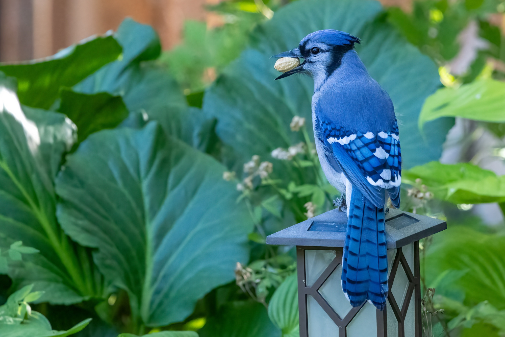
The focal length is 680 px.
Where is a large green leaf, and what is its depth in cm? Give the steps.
Pixel: (153, 218)
Endpoints: (84, 141), (215, 285)
Size in pixels = √((215 - 84)² + (285 - 141)²) = 195 px
Real size ≈ 24.6 cm
Depth = focal length × real size / size in pixels = 680 × 24.6 / 195 = 85.8 cm
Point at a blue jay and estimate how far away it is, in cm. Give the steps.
Pixel: (355, 154)
Endpoints: (330, 29), (381, 308)
Size in pixels = √((381 - 330)² + (308 - 29)²) = 284 px
Real size ≈ 24.8 cm
Depth = focal length × real size / size in pixels = 680 × 24.8 / 284 = 59.4 cm
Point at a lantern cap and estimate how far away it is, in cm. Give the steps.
Pixel: (337, 225)
Endpoints: (266, 237), (445, 225)
Size in pixels = √((445 - 266)² + (237 - 225)²) = 179 px
Real size ≈ 15.7 cm
Depth = focal length × real size / size in pixels = 680 × 15.7 / 179 = 59.6 cm
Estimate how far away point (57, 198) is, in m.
0.85
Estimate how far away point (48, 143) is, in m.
0.88
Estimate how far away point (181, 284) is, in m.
0.84
